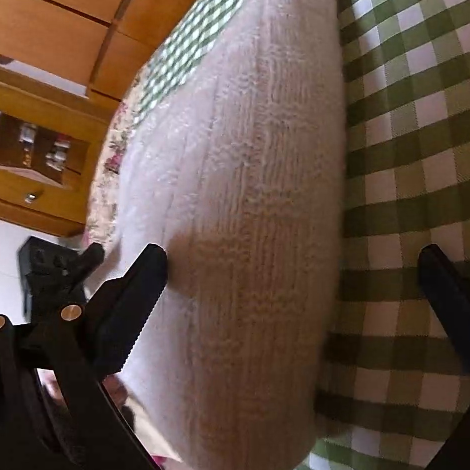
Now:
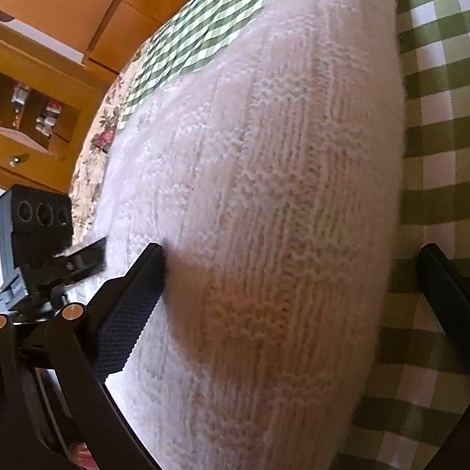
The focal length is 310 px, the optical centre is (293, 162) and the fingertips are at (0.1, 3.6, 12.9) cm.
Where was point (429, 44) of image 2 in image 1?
[367, 33]
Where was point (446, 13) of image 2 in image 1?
[380, 1]
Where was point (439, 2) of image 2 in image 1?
out of view
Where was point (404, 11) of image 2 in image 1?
[345, 8]
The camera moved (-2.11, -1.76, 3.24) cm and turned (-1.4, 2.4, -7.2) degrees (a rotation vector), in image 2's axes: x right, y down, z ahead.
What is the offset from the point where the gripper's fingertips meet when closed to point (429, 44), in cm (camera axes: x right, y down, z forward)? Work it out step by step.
Match in image 1: (367, 33)
Lens distortion: too large to triangulate
Estimated depth ≈ 13.2 cm
Right of the camera ≈ 6.6 cm
Down from the camera ≈ -5.7 cm
Offset = (right, down, depth) - fingertips = (6.6, -5.7, 13.2) - (0.1, 3.6, 12.9) = (6.5, -9.3, 0.3) cm
Would closing now pinch that exact spot? no
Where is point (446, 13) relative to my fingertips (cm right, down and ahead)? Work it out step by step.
Match in image 1: (380, 1)
Lens distortion: too large to triangulate
Estimated depth ≈ 12.9 cm
Right of the camera ≈ 7.7 cm
Down from the camera ≈ -7.5 cm
Offset = (right, down, depth) - fingertips = (7.7, -7.5, 12.9) - (0.1, 3.6, 12.9) = (7.6, -11.1, 0.0) cm
Would closing now pinch that exact spot? no
